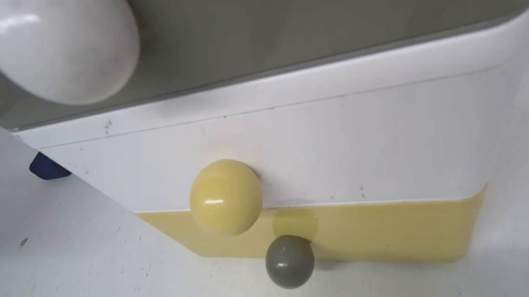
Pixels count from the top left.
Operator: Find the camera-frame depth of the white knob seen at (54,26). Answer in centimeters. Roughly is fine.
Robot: Approximately 6 centimeters.
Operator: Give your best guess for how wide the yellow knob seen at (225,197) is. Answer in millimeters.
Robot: Approximately 29 millimeters.
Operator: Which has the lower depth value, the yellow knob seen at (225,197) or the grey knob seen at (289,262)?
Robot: The yellow knob.
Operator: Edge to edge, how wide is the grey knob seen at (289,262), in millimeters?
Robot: Approximately 27 millimeters.
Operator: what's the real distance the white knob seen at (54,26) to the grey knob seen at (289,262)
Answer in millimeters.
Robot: Approximately 135 millimeters.
